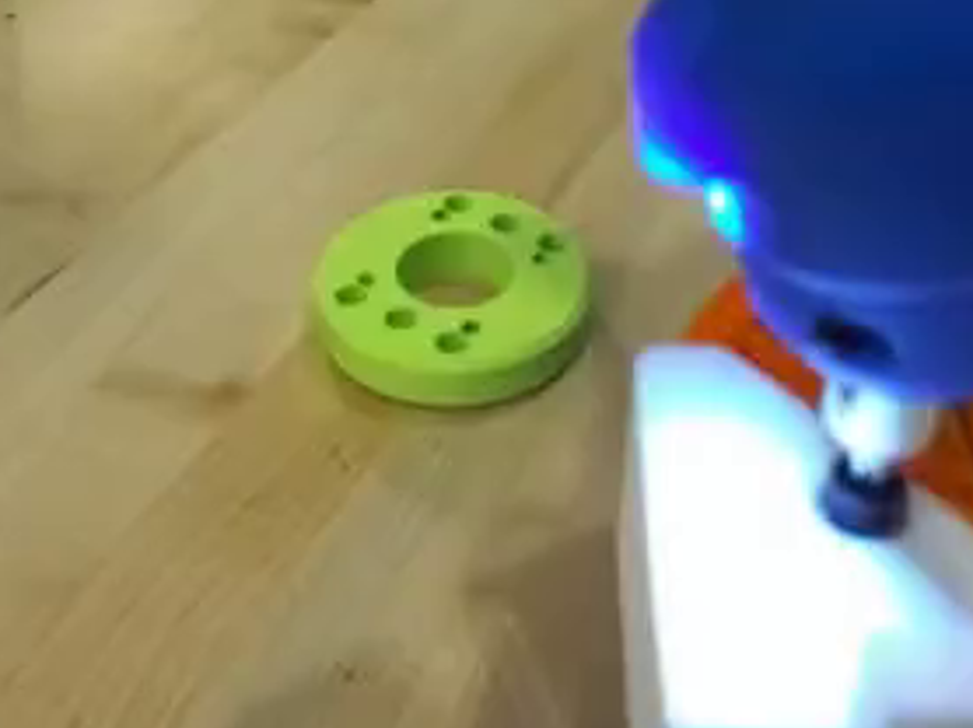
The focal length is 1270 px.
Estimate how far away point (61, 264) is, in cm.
42.9
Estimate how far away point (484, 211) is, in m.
0.432
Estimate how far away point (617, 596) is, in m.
0.334
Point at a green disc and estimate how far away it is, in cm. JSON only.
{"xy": [456, 274], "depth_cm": 42.5}
